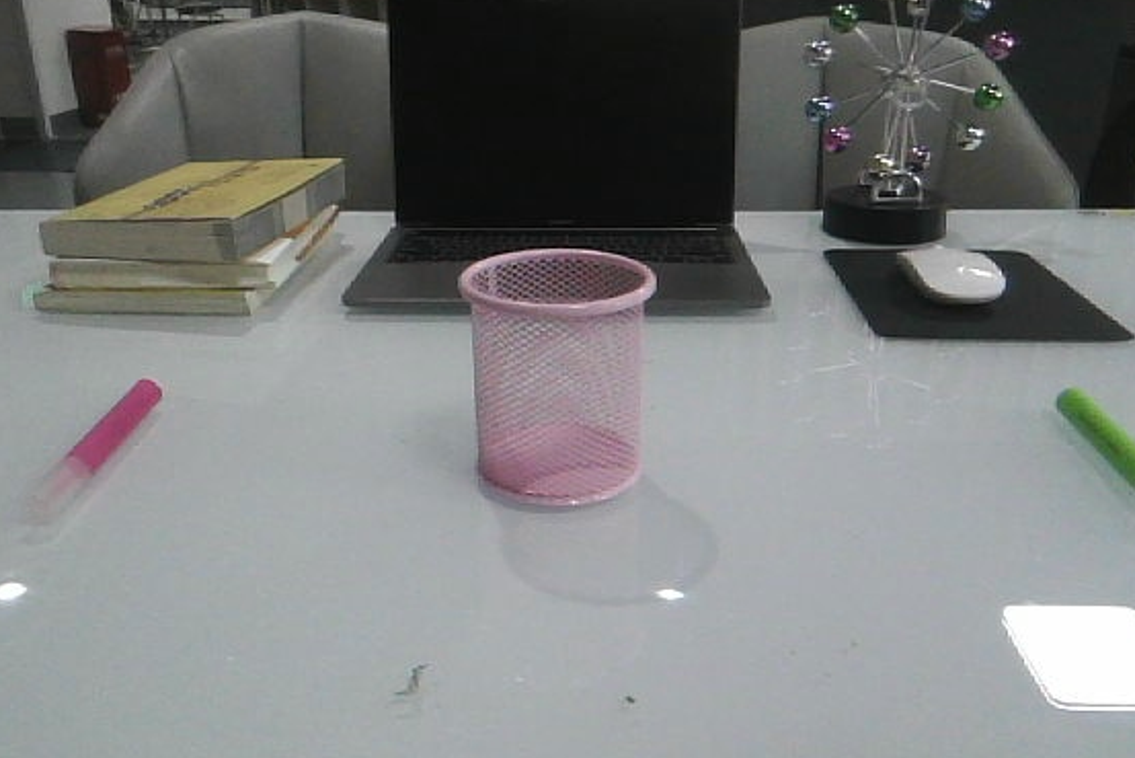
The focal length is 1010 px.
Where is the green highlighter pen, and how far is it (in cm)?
(1076, 407), 52.5 cm
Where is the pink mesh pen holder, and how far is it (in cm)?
(561, 333), 42.9 cm
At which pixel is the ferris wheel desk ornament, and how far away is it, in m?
(914, 38), 0.851 m
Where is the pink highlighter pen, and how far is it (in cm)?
(56, 502), 45.6 cm
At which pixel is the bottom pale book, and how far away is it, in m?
(93, 300), 0.712 m
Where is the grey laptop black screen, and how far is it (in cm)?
(596, 116), 87.4 cm
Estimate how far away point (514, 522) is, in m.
0.461
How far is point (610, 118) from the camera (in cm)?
87.3
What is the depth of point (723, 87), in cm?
86.4
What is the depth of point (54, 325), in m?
0.712
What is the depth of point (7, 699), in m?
0.349
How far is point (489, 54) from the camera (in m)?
0.869
